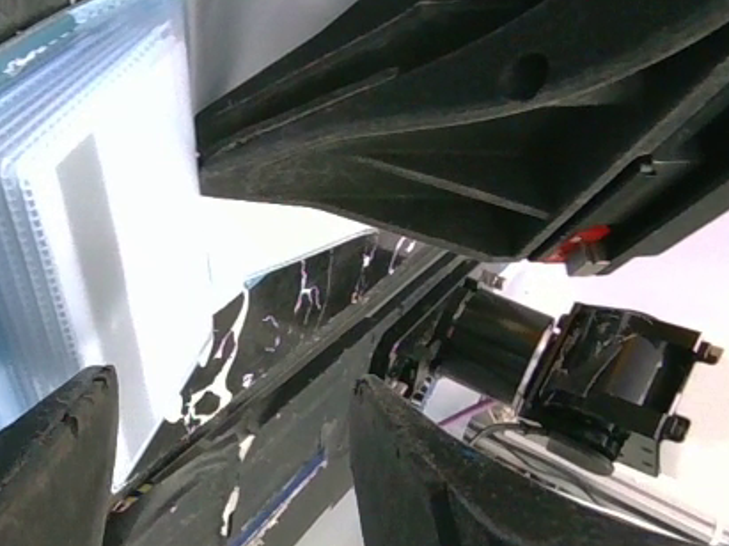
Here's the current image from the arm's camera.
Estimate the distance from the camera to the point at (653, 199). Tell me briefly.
Estimated at 173 millimetres.
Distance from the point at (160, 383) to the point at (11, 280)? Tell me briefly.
Straight line: 64 millimetres.
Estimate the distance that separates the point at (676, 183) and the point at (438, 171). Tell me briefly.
Around 47 millimetres.
